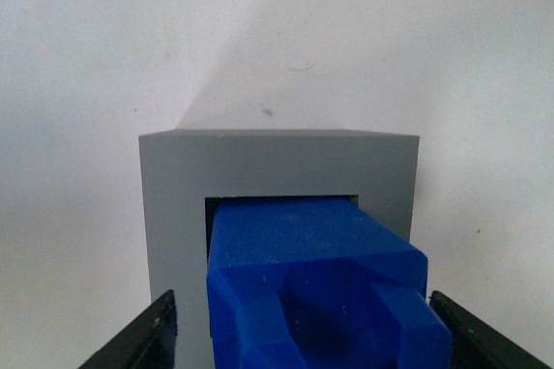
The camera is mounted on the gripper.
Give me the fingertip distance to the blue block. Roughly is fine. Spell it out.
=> Two centimetres.
